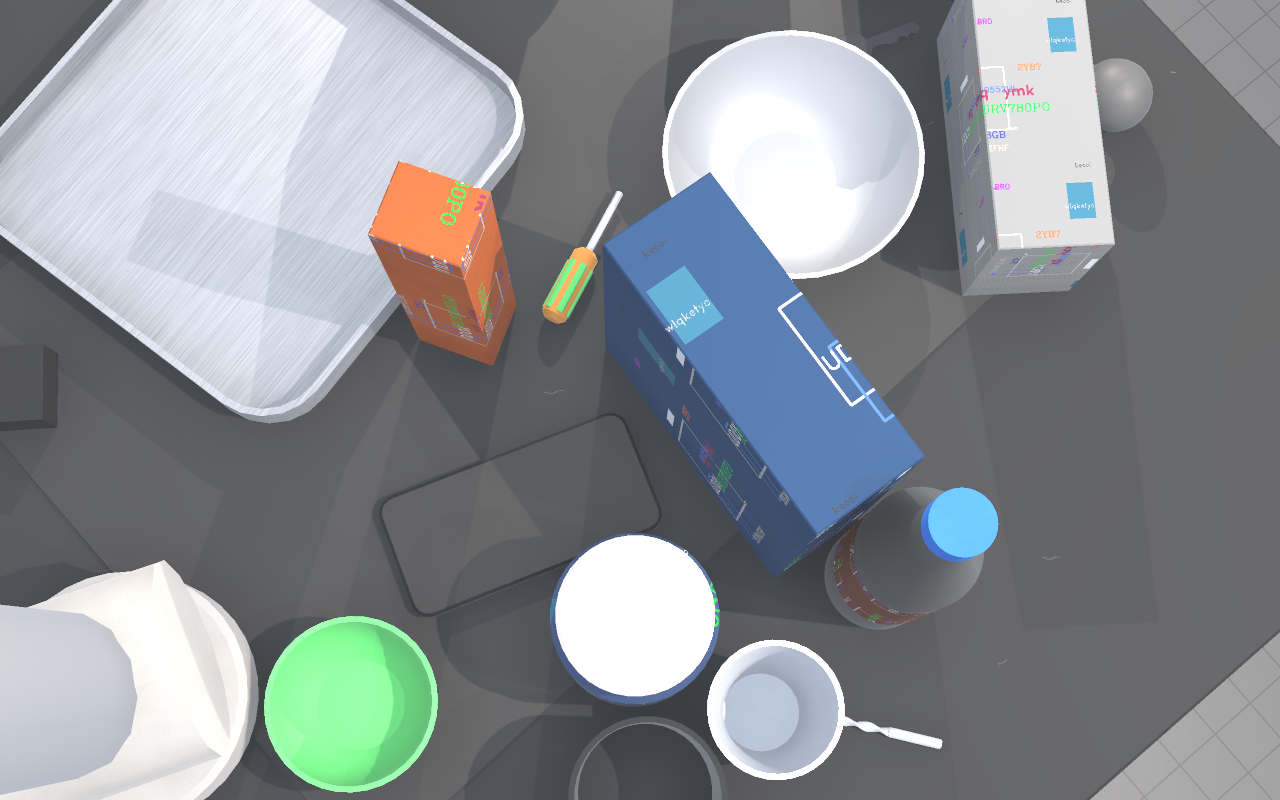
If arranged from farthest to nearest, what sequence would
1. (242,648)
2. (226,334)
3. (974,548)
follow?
(226,334)
(242,648)
(974,548)

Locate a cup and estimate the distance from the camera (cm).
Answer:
(776, 709), 88.7 cm

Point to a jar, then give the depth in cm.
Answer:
(634, 619), 80.0 cm

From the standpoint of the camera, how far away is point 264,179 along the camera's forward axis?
94.7 cm

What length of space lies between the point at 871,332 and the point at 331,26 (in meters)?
0.37

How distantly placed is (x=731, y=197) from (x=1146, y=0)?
881mm

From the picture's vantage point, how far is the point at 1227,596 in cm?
90.7

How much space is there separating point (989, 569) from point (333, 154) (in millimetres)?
454

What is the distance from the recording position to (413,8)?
0.95m

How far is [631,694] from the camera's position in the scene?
0.79 meters

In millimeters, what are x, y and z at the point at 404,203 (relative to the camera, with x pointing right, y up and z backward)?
(-109, 91, -739)

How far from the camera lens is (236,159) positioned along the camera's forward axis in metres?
0.95

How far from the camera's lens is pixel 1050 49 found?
0.88 m

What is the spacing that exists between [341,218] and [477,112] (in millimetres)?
103

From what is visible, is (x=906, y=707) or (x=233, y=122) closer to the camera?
(x=906, y=707)

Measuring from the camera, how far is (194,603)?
0.85 meters

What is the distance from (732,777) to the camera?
2.896 feet

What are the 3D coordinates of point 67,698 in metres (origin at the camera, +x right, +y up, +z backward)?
(-0.233, -0.122, -0.651)

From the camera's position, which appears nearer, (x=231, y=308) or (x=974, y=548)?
(x=974, y=548)
